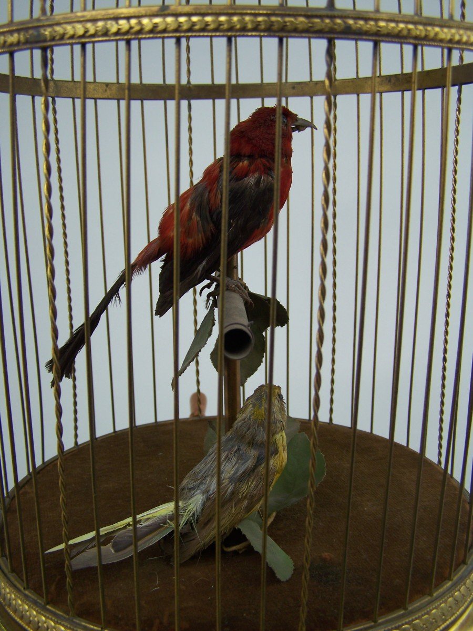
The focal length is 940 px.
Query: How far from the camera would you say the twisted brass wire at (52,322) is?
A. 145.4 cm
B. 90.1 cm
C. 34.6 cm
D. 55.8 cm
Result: C. 34.6 cm
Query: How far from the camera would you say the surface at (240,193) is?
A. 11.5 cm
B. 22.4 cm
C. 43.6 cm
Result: C. 43.6 cm
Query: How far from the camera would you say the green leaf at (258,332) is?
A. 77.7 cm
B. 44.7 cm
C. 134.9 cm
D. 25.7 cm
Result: B. 44.7 cm
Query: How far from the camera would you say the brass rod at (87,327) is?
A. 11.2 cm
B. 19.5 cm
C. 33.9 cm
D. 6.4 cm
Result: C. 33.9 cm
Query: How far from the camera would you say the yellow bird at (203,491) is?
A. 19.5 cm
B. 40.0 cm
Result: B. 40.0 cm
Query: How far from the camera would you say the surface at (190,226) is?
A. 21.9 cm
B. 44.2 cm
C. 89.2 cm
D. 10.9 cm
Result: B. 44.2 cm
